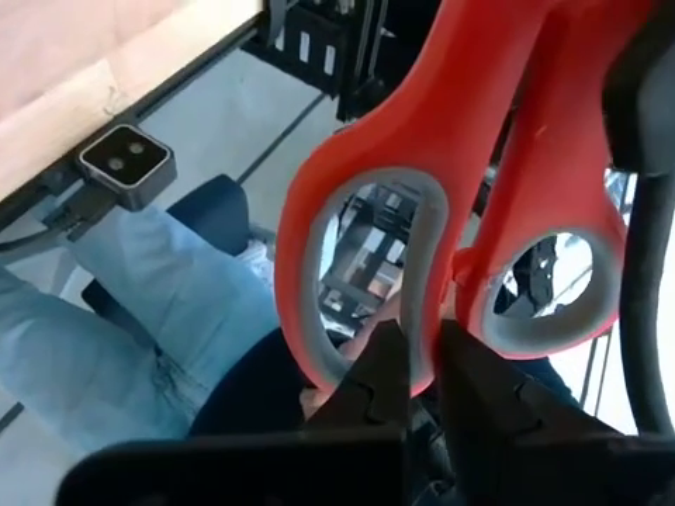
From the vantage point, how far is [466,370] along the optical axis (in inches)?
3.00

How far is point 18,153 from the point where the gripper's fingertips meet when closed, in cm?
28.4

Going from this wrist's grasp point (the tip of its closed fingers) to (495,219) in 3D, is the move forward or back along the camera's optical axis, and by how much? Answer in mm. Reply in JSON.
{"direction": "back", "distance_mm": 21}

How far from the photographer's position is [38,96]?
0.278 meters

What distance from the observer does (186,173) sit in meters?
1.920

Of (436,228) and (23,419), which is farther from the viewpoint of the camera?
(23,419)

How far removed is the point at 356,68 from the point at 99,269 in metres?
0.473

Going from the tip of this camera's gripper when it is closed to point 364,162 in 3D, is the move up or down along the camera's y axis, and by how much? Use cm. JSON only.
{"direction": "up", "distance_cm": 3.6}

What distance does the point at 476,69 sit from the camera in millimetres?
73

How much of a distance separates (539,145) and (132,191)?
0.947 ft

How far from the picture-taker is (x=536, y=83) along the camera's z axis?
0.075 meters

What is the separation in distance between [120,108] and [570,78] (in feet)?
1.100

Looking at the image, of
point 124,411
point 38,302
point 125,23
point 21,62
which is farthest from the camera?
point 38,302

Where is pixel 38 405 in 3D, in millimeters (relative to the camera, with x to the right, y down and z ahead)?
(-370, 191, 598)

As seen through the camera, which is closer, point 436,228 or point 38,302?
point 436,228

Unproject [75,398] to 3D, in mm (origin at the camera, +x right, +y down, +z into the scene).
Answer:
(-319, 178, 583)

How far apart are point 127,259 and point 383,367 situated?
636 mm

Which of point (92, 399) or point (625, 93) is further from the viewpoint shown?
point (92, 399)

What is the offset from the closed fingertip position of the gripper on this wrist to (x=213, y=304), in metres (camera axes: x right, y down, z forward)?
(-0.184, 0.048, 0.514)

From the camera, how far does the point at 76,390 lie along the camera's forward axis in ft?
1.921

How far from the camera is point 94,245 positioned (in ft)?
2.172

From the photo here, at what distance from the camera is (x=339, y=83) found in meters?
0.723

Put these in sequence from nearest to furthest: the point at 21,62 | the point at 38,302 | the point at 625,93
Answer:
the point at 625,93, the point at 21,62, the point at 38,302

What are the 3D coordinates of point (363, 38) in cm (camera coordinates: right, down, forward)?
(3.9, -31.0, 65.9)

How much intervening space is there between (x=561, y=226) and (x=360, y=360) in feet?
0.160

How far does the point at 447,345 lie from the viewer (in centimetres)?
8.9

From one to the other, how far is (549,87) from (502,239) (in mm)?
29
